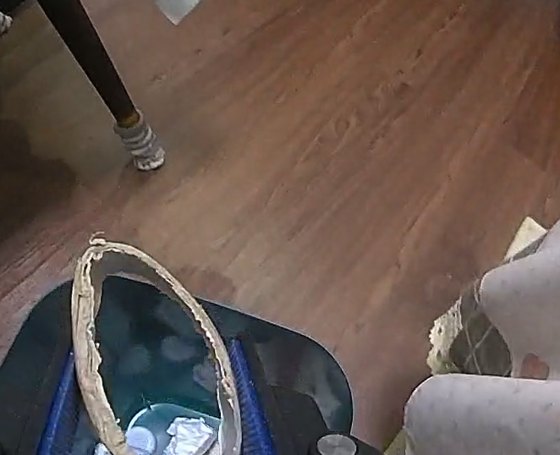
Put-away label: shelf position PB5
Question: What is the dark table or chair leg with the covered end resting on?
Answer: The leg is resting on the wood-look floor.

Question: Estimate, in the real 3D scene, the distance from the spot at (332, 378) to the spot at (328, 275). A rough figure will do.
Answer: about 35 cm

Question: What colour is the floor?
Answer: The floor is brown.

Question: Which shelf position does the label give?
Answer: Shelf position PB5

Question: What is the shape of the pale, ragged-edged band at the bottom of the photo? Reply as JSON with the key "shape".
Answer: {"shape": "curved loop"}

Question: At what distance from the camera does the spot at (332, 378) appear? A rough figure will do.
Answer: about 31 cm

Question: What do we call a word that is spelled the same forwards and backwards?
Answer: A word that reads the same both ways is called a palindrome.

